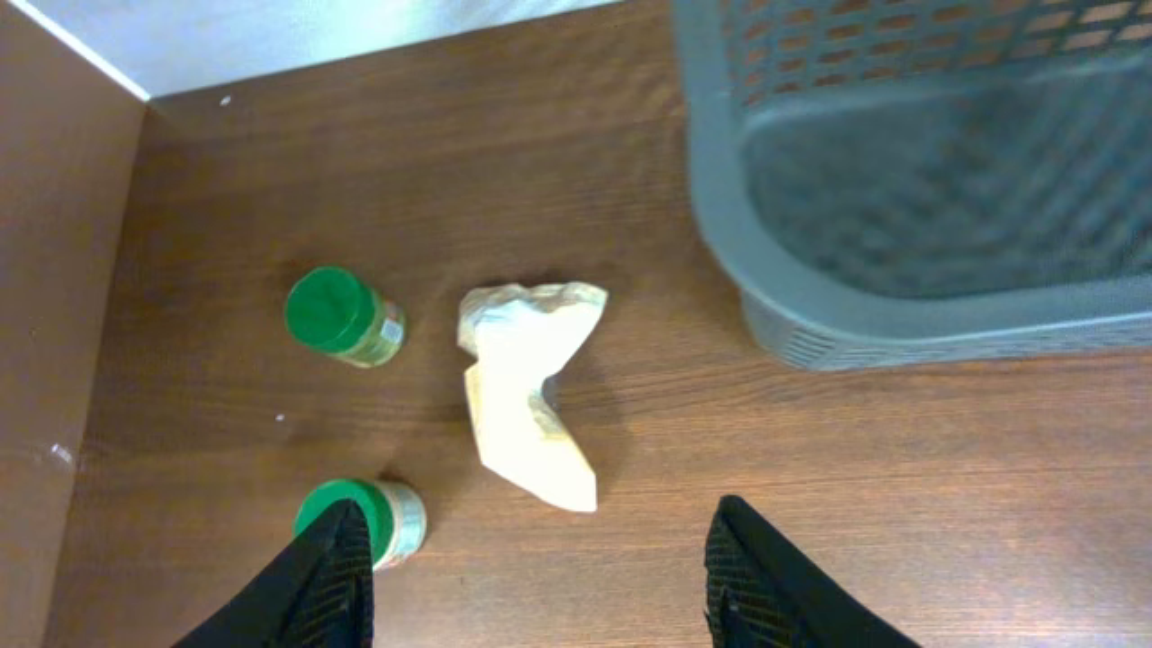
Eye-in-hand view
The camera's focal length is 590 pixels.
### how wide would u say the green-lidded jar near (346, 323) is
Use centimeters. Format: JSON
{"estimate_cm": 6.2}

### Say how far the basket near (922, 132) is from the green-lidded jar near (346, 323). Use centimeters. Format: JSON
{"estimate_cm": 48.5}

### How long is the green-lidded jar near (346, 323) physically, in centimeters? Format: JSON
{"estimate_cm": 9.8}

